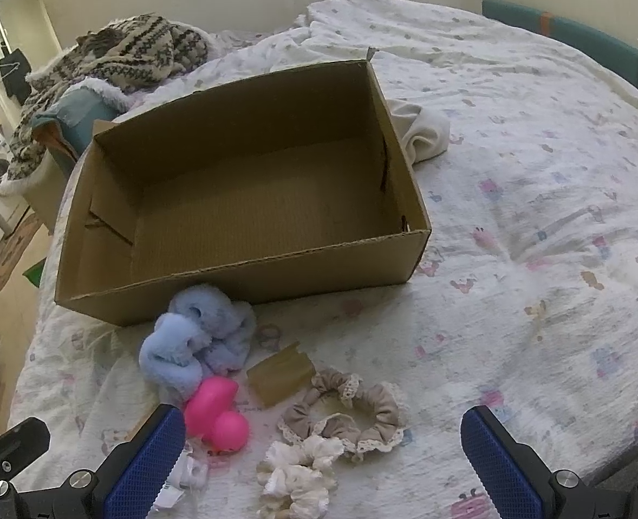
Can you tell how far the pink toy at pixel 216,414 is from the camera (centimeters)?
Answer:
18.8 centimeters
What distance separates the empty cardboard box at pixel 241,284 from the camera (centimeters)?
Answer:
22.5 centimeters
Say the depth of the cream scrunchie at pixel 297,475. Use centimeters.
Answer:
13.9 centimeters
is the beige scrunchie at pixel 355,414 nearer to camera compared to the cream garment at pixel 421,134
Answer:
Yes
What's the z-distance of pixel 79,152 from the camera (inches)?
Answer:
20.2 inches
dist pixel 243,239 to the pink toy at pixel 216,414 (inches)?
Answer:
6.7 inches
